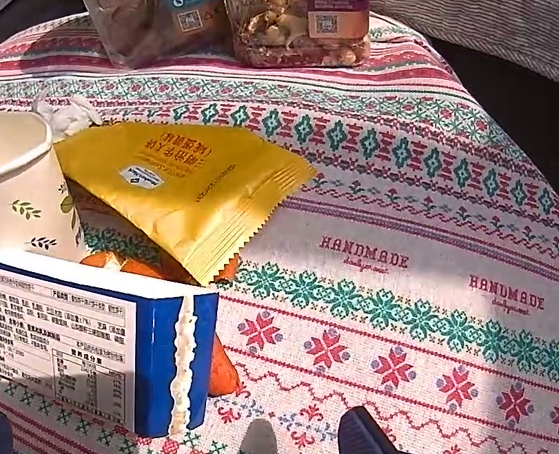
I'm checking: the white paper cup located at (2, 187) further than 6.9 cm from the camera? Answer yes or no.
Yes.

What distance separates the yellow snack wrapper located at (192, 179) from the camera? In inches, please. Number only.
7.2

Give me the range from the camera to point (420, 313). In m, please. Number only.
0.171

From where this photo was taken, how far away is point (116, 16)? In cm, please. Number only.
26.2

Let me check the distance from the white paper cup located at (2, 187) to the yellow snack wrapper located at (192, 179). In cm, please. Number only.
8.0

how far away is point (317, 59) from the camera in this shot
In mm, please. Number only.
274

